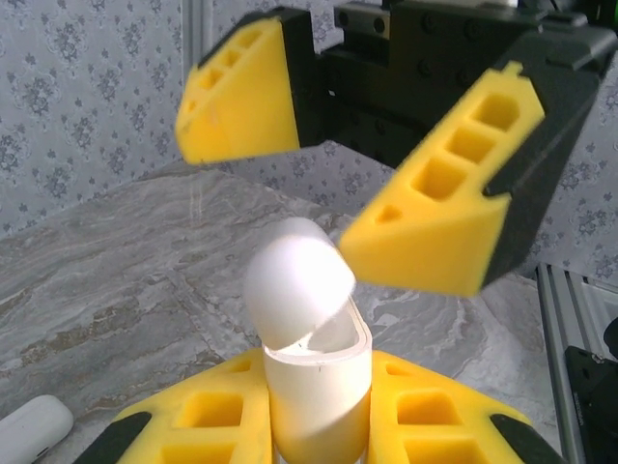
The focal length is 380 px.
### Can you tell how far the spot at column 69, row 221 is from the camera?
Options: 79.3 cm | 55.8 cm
55.8 cm

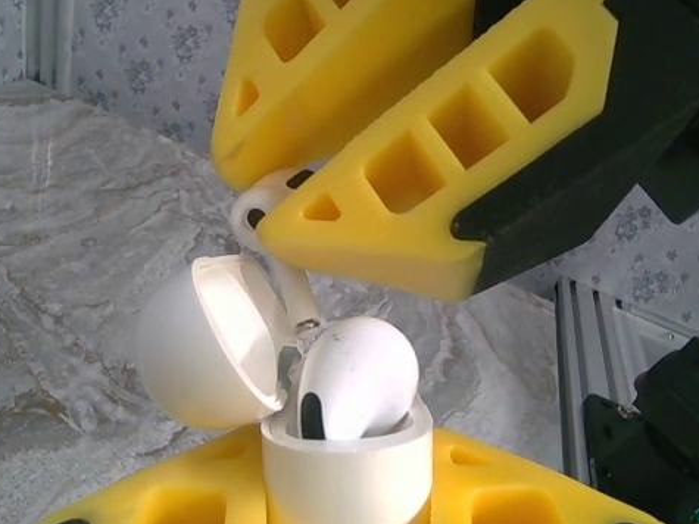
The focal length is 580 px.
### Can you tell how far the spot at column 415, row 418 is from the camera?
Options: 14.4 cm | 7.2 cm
7.2 cm

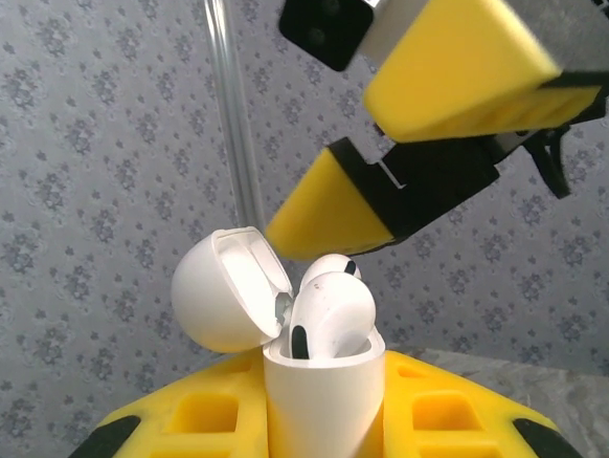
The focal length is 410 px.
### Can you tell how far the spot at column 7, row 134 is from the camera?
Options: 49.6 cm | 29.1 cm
49.6 cm

